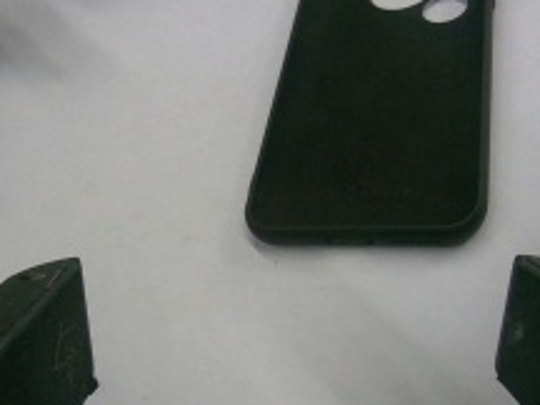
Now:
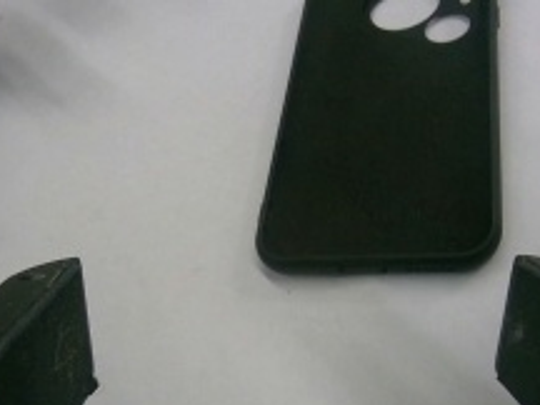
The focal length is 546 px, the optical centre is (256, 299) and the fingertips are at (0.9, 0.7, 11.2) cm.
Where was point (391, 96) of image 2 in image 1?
[386, 74]
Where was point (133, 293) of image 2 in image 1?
[124, 262]
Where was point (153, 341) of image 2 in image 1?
[142, 310]
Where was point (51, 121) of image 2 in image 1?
[49, 92]
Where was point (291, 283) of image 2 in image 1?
[278, 253]
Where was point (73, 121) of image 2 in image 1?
[71, 93]
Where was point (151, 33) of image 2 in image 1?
[151, 8]
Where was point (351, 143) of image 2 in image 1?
[344, 118]
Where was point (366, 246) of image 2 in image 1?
[354, 217]
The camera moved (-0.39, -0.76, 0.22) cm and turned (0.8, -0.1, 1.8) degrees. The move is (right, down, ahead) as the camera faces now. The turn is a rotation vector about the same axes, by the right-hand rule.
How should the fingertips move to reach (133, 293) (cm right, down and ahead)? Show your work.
In image 1: (124, 262)
Lens distortion: small
Corrected for the turn = (124, 262) rotated by (-0.8, 0.1, -1.8) degrees = (124, 274)
Shift in y = 274 - 293 = -19 px
Pixels from centre = 274 - 299 = -25 px
Depth = (focal length · move down - pixels from centre · move ahead) / shift = (546 · (-0.76) - (-25) · 0.22) / (-19) = (-414.96 - (-5.5)) / (-19) = -409.46 / (-19) = 21.6 cm
Right of the camera = (x - centre x) · depth / focal length = (133 - 256) · 21.6 / 546 = -4.9 cm
Down from the camera = (y - centre y) · depth / focal length = (293 - 299) · 21.6 / 546 = -0.2 cm
From the fingertips = (right, down, depth) - fingertips = (-4.9, -0.2, 21.6) - (0.9, 0.7, 11.2) = (-5.8, -0.9, 10.4) cm
Is that point where the fingertips would close? no
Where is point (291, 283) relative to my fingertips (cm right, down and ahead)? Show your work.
In image 1: (278, 253)
Lens distortion: small
Corrected for the turn = (278, 253) rotated by (-0.8, 0.1, -1.8) degrees = (278, 260)
Shift in y = 260 - 283 = -23 px
Pixels from centre = 260 - 299 = -39 px
Depth = (focal length · move down - pixels from centre · move ahead) / shift = (546 · (-0.76) - (-39) · 0.22) / (-23) = (-414.96 - (-8.58)) / (-23) = -406.38 / (-23) = 17.7 cm
Right of the camera = (x - centre x) · depth / focal length = (291 - 256) · 17.7 / 546 = 1.1 cm
Down from the camera = (y - centre y) · depth / focal length = (283 - 299) · 17.7 / 546 = -0.5 cm
From the fingertips = (right, down, depth) - fingertips = (1.1, -0.5, 17.7) - (0.9, 0.7, 11.2) = (0.2, -1.2, 6.5) cm
Is that point where the fingertips would close? no
